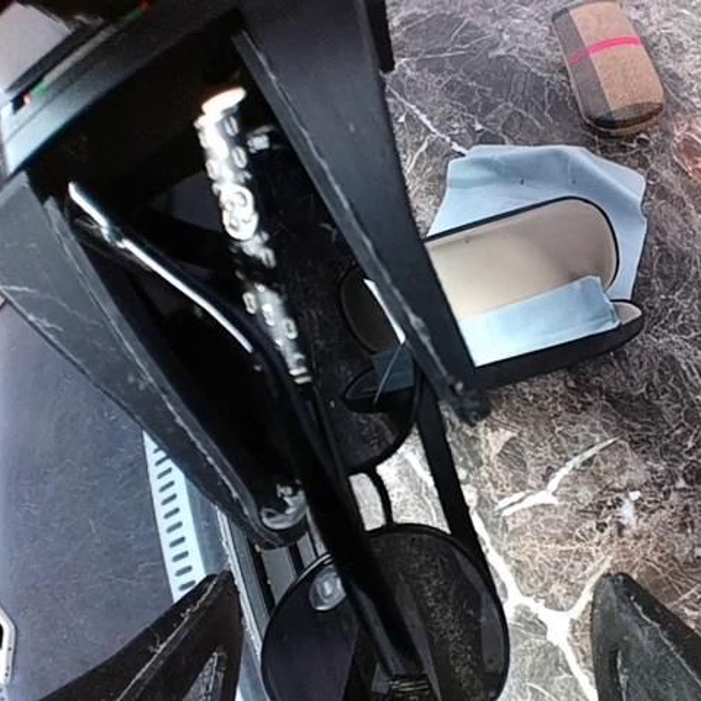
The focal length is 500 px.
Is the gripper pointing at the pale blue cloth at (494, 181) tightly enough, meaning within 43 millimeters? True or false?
False.
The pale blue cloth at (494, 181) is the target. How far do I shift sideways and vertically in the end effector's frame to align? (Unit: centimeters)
Right 5.3 centimeters, up 5.2 centimeters.
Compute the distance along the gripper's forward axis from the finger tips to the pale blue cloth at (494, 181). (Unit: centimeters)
28.0 centimeters.
